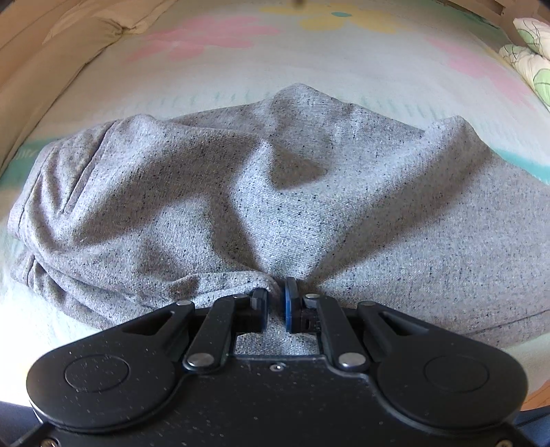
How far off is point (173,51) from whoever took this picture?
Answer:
33.2 cm
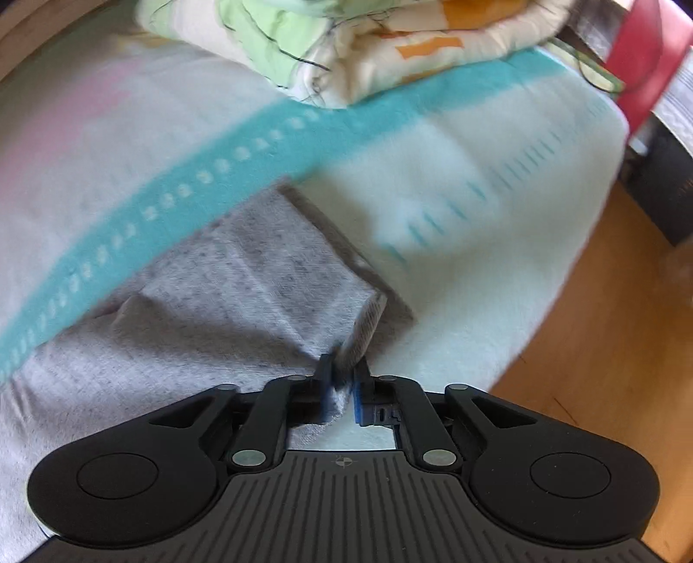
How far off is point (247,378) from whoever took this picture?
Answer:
13.6 cm
